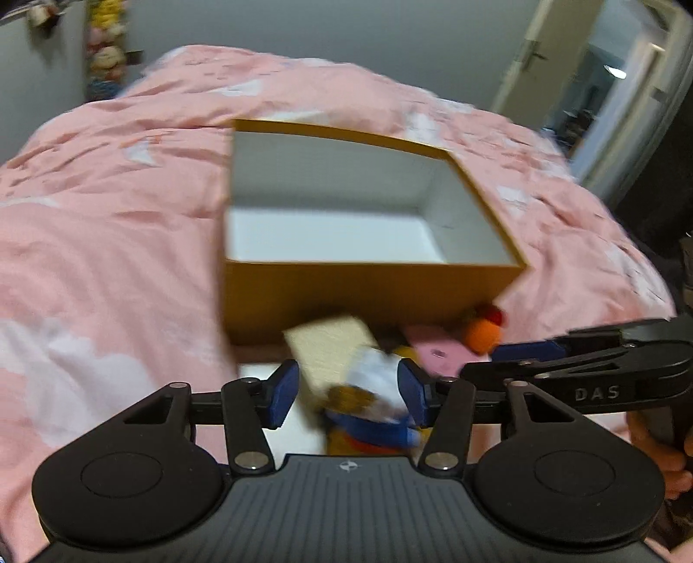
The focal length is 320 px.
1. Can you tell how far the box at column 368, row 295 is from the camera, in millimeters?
265 millimeters
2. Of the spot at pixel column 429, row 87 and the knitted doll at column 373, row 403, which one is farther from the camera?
the spot at pixel column 429, row 87
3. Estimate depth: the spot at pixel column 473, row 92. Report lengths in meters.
1.741 meters
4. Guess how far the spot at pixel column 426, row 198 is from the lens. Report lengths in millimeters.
473 millimeters
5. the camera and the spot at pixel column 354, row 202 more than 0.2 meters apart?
yes
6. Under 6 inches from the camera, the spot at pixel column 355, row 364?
no
